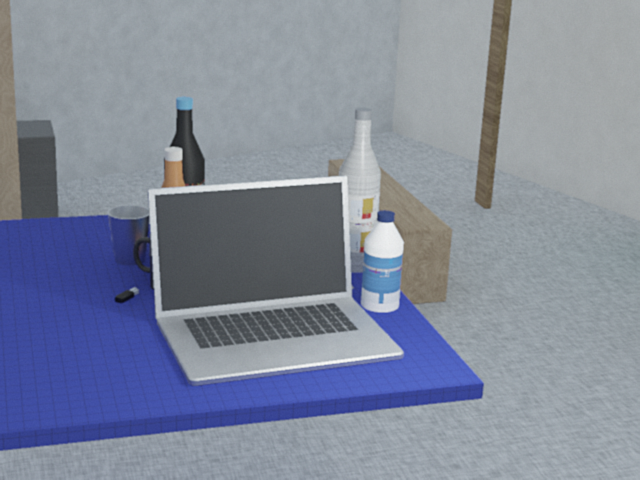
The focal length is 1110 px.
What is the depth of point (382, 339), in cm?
176.1
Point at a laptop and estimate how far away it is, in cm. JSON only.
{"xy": [259, 280], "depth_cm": 185.6}
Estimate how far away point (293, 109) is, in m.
5.592
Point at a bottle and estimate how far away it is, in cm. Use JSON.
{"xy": [382, 265], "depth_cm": 186.1}
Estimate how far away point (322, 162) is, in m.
5.412
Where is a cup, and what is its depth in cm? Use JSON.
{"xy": [128, 232], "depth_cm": 200.8}
